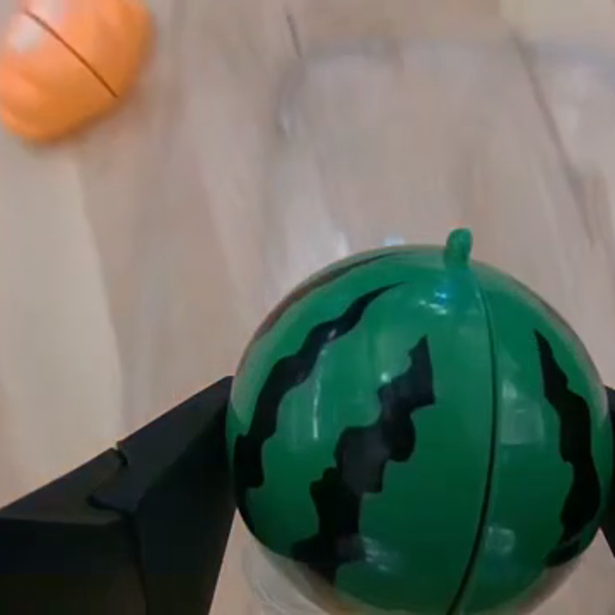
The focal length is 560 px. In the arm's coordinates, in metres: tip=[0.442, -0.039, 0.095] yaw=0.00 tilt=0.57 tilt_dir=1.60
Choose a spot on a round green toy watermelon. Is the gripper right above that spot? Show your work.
Round green toy watermelon: at (419, 426)
Spot straight below the gripper: (419, 409)
Gap right in the image ≈ -0.003 m
Gap up in the image ≈ -0.004 m
Image right, in the arm's axes = (cos(yaw), sin(yaw)) = (cos(0.00), sin(0.00)) = (1.000, 0.000)
Image up, in the arm's axes = (-sin(yaw), cos(yaw)) = (0.000, 1.000)
Move = gap right × image right + gap up × image up = -0.003 × (1.000, 0.000) + (-0.004) × (0.000, 1.000) = (-0.003, -0.004) m
Goal = tip + move = (0.442, -0.039) + (-0.003, -0.004) = (0.439, -0.043) m
Length of the move = √((-0.003)² + (-0.004)²) = 0.005 m
Lined up (within 0.02 m)? 0.005 < 0.02, so yes
